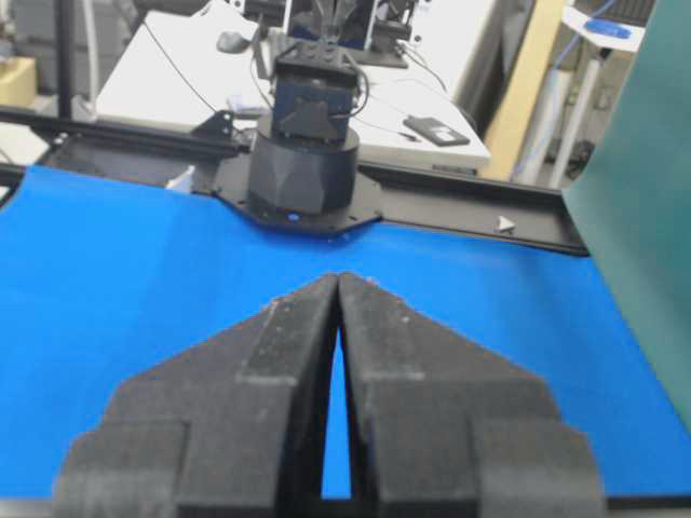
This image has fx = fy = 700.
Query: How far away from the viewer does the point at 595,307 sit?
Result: 75.7 cm.
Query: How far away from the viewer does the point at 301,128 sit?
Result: 75.6 cm.
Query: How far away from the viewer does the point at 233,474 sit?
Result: 7.2 cm.
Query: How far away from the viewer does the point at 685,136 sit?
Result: 65.4 cm.
